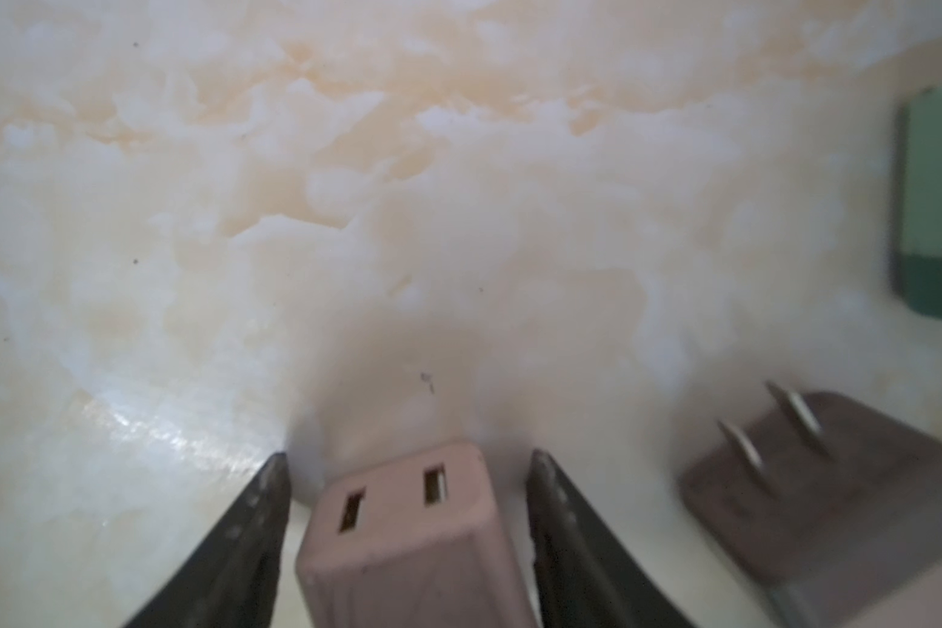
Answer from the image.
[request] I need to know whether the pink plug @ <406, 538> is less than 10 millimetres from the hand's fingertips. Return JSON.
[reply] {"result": false}
